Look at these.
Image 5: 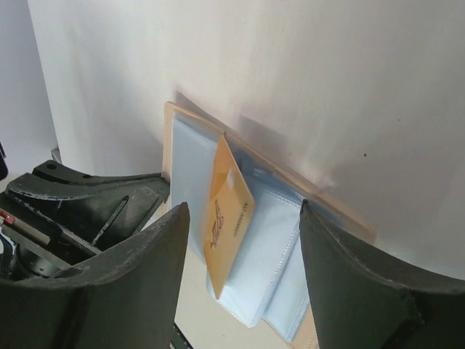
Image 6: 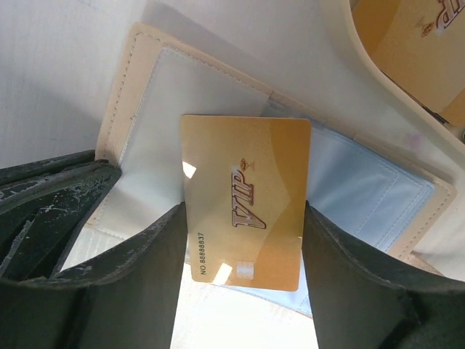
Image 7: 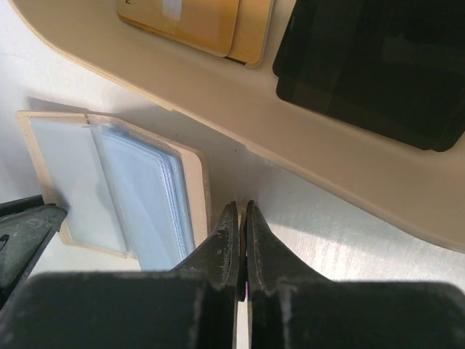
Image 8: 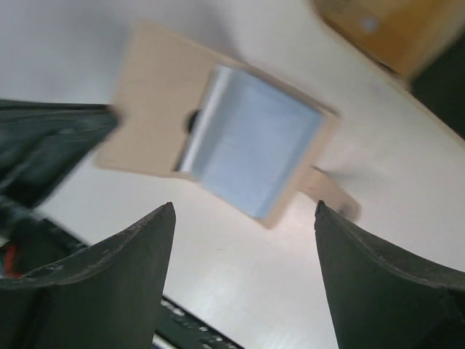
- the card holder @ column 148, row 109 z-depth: 215 mm.
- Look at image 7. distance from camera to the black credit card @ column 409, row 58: 86 mm.
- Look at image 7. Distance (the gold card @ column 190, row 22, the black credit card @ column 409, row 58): 75 mm.
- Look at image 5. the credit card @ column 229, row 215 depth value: 166 mm.
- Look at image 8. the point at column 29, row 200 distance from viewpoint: 197 mm.
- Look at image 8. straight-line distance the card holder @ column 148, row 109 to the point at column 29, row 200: 92 mm.
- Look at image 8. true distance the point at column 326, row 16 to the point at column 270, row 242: 172 mm.
